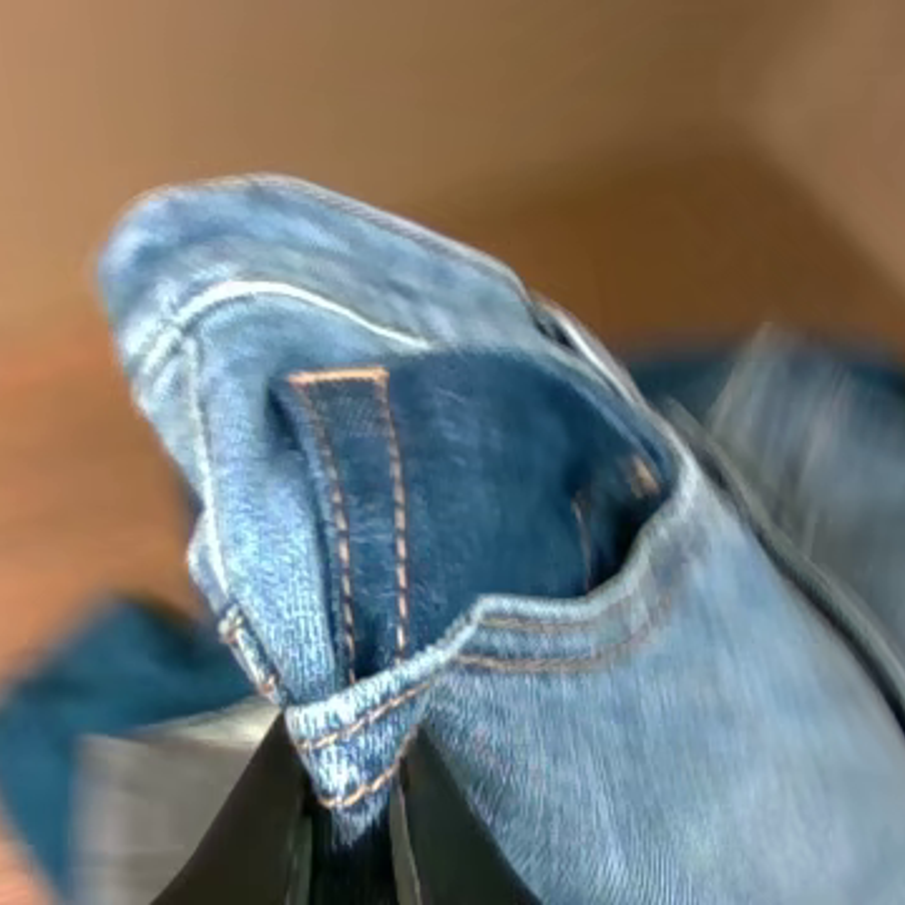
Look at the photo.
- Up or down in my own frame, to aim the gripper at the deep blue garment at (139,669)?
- Down.
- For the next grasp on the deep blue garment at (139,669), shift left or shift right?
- Left.
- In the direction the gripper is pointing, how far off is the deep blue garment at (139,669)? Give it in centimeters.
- 17.5 centimeters.
